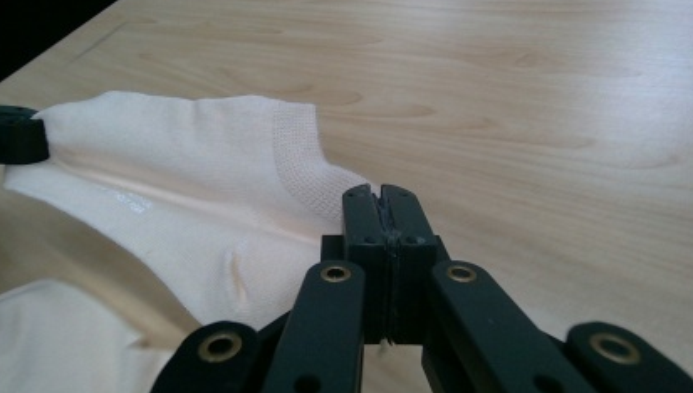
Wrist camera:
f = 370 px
The estimated depth of pixel [361, 106] from the camera is 23.5 cm.
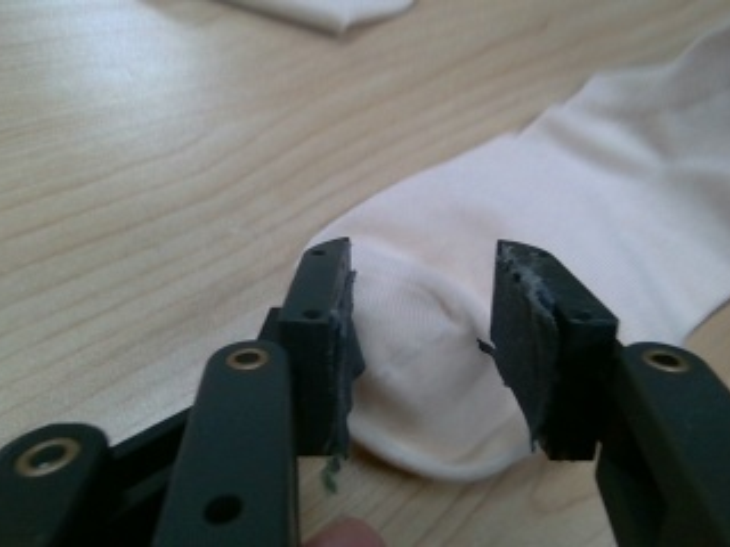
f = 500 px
The estimated depth of pixel [699, 190] from the camera is 15.9 cm.
